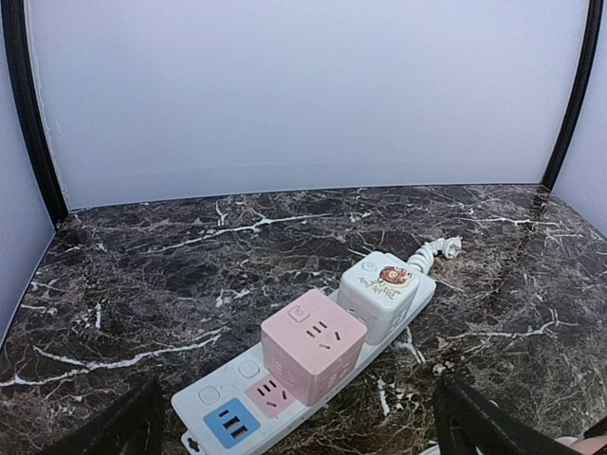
State how much farther from the camera the point at (542, 197) is than the power strip @ (313, 380). [centimetres] Roughly is fine. Tell me briefly.
43 cm farther.

From this vantage point, how far off is the point at (73, 60)? [centimetres] Roughly is fine. Tell me briefly.
I'd estimate 38 cm.

please estimate depth for the point at (296, 360)
[centimetres] Roughly is fine. Tell me briefly.
The camera is 21 cm from the point at (296, 360).

how far apart the point at (328, 71) and the power strip @ (313, 380)
[centimetres] Roughly is fine. Tell me briefly.
Somewhere around 46 cm.

please estimate depth for the point at (347, 426)
[centimetres] Roughly is fine. Tell me briefly.
I'd estimate 25 cm.

Check: the point at (43, 135) nearer than 90 cm to camera? Return a boolean.
true

For the log: distance between the point at (347, 426) and the point at (296, 360)? [centimetres] Roughly is fine. Tell me briefly.
Straight line: 10 cm.

what depth is the point at (243, 123) at
[centimetres] Roughly is fine. Tell me briefly.
It's 51 cm away.

